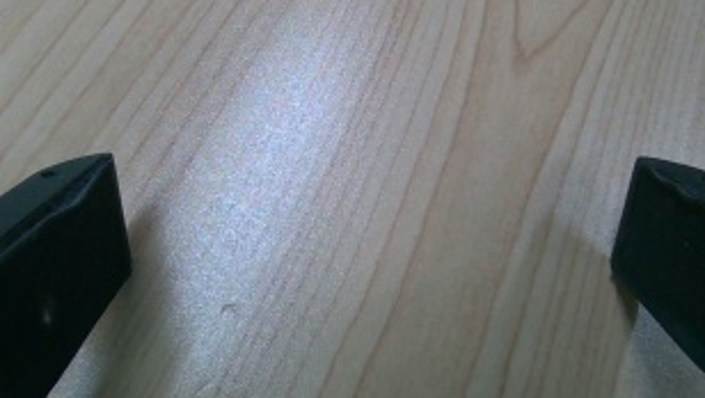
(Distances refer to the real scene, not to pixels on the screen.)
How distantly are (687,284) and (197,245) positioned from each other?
0.08 m

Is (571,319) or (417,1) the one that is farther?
(417,1)

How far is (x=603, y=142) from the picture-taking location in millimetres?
108

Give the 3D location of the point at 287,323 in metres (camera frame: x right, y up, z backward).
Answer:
(-0.012, -0.023, -0.092)

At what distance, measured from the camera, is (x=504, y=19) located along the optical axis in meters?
0.12

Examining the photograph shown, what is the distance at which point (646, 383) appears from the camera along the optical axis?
9.0 cm

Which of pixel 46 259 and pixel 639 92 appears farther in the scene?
pixel 639 92

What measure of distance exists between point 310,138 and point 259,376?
0.05 m

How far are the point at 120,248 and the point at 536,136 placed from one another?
0.280 ft

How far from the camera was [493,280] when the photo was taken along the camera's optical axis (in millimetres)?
96

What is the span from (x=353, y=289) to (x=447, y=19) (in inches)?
2.70

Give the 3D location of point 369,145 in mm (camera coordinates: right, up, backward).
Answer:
(4, 11, -106)

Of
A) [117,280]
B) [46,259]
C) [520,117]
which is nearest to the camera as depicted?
[46,259]

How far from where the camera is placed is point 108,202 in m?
0.08

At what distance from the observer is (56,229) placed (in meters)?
0.07

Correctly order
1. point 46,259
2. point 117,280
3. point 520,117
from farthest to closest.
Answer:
point 520,117, point 117,280, point 46,259

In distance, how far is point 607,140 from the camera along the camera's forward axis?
108 millimetres

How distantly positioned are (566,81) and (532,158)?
0.02 meters

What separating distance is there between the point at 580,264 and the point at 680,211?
0.091 ft

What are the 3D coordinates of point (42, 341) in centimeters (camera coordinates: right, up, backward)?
(-4.1, -1.9, -6.5)

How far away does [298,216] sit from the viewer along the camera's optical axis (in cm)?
9.9

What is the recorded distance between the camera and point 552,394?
8.9 centimetres

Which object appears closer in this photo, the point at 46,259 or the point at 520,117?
the point at 46,259
